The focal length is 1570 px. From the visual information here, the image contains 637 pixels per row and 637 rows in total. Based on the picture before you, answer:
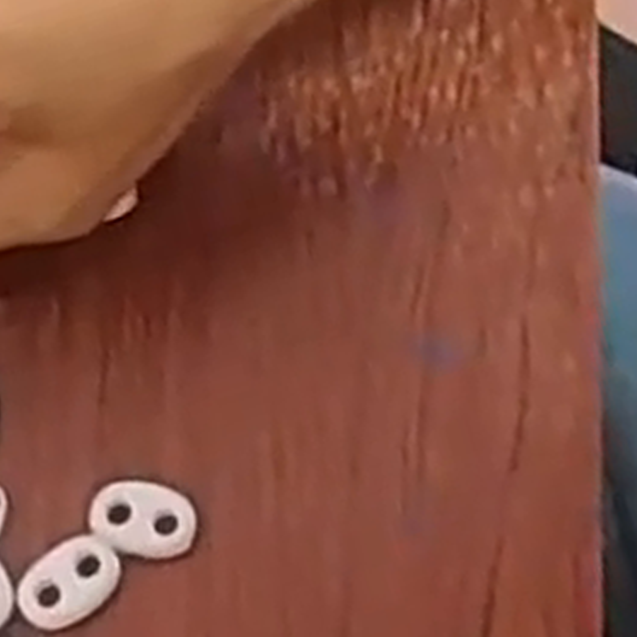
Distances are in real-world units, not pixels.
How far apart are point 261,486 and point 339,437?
0.020 m

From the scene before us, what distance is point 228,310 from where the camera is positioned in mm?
356

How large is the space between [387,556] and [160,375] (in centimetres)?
6.4

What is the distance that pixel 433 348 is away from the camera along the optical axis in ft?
1.165

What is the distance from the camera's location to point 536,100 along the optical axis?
1.237 ft

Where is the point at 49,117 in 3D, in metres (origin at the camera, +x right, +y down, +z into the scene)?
(-0.051, -0.038, 0.293)

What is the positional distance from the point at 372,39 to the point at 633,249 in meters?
0.156

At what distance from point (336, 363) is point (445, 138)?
0.204ft

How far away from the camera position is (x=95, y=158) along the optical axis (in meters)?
0.308

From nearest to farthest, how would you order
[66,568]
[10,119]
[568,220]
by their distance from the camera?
[10,119] < [66,568] < [568,220]

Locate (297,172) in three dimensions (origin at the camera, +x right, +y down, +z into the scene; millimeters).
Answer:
(-5, -35, 371)

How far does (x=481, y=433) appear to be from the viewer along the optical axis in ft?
1.144

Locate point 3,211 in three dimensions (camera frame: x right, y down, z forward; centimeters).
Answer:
(-6.4, -2.2, 31.6)

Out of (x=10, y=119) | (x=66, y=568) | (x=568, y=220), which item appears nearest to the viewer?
(x=10, y=119)

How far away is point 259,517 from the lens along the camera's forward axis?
33.9 cm

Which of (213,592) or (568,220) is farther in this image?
(568,220)

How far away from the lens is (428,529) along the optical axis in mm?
340

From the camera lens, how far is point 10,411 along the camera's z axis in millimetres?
346

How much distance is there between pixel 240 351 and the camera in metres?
0.353

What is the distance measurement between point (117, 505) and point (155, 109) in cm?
8.7

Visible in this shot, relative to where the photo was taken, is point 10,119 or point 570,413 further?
point 570,413

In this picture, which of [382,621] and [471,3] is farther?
[471,3]

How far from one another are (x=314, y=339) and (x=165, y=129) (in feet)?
0.220
